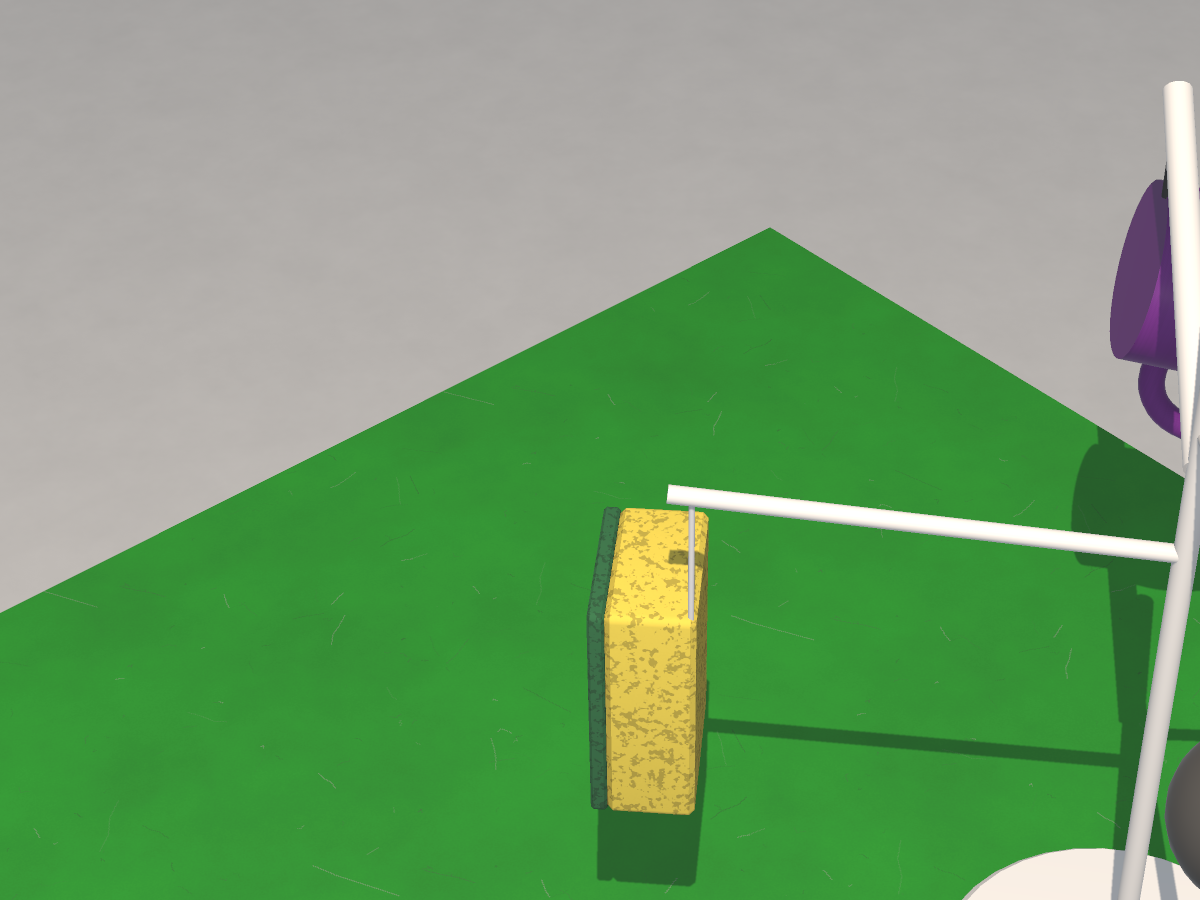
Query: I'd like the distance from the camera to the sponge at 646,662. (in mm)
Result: It's roughly 889 mm from the lens.
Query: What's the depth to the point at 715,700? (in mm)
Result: It's roughly 1112 mm from the lens.
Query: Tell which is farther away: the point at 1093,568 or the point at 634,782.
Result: That's the point at 1093,568.
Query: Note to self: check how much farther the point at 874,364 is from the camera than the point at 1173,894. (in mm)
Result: Just about 297 mm.
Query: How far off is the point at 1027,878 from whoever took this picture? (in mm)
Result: Its depth is about 1011 mm.
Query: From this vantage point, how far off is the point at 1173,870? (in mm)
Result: That's 1013 mm.
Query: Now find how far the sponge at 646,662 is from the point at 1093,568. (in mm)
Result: The distance is about 355 mm.
